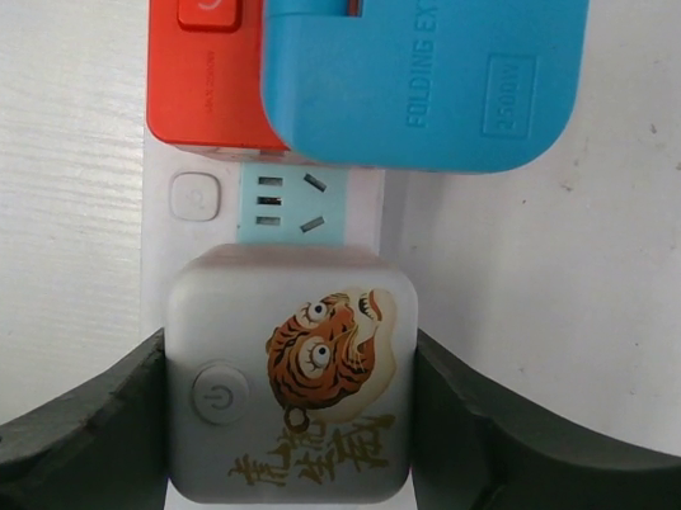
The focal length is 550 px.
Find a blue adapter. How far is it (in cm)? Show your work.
Pixel: (424, 80)
Edge pixels: (262, 69), (579, 69)
Size in pixels = 579 - 262 = 317 px
True size: about 5.7 cm
Distance from the camera = focal length * true size / size in pixels = 550 * 5.7 / 317 = 9.9 cm
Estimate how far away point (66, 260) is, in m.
0.210
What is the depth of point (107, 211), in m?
0.206
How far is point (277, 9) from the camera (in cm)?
10.0
